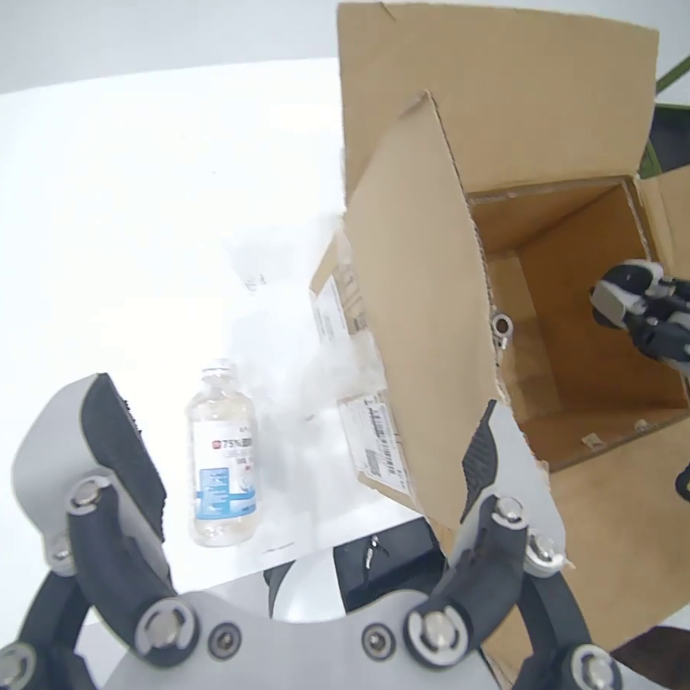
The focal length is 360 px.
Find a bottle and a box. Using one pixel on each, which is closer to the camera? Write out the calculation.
Bottle: at (222, 431), depth ~ 34.2 cm
Box: at (498, 132), depth ~ 26.9 cm
Compare the depths: 26.9 < 34.2
Closer to the camera: box
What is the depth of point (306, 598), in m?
0.680
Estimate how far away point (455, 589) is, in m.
0.069
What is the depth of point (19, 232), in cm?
37.4
